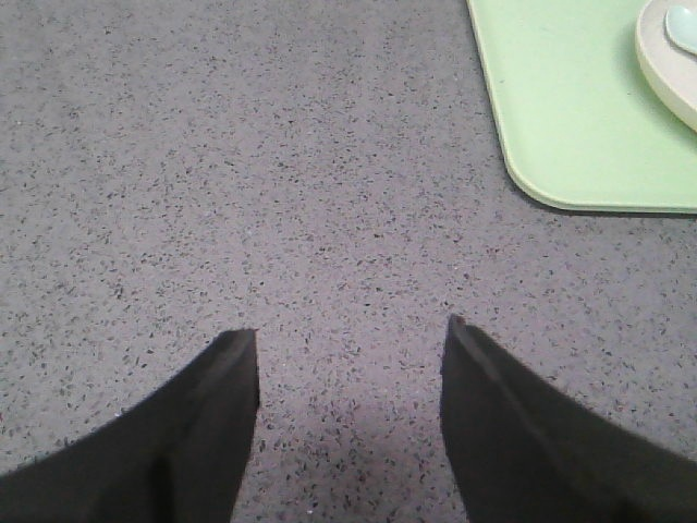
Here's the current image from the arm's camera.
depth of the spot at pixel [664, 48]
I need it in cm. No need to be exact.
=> 40 cm
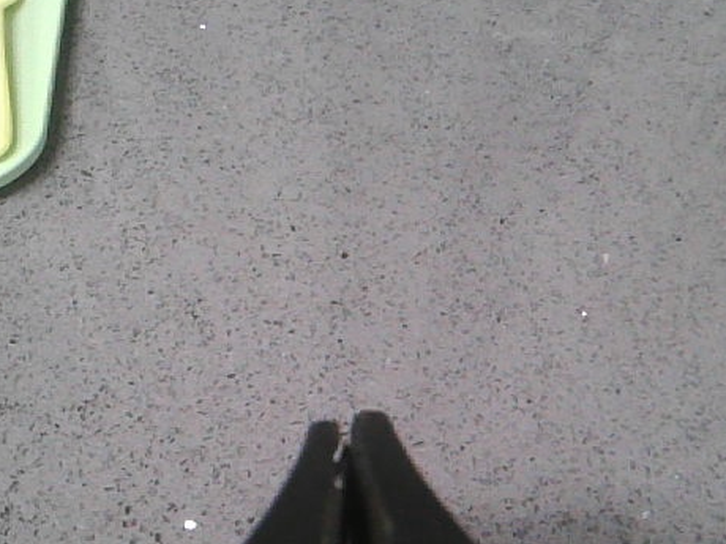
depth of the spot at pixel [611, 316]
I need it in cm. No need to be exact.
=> 32 cm
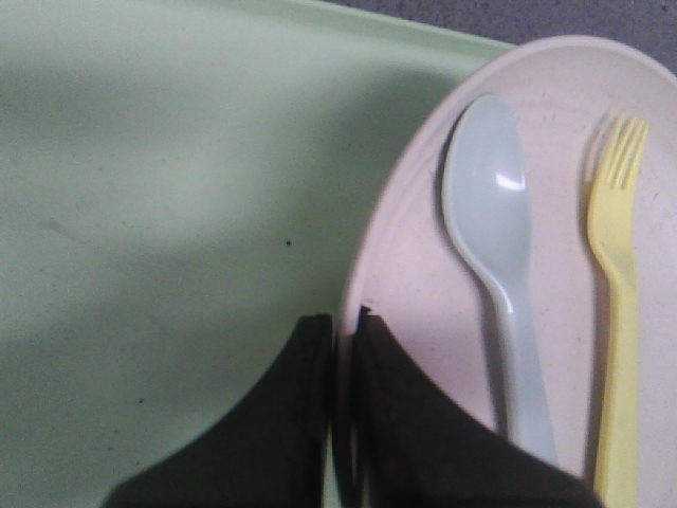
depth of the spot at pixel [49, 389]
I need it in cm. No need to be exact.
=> 14 cm
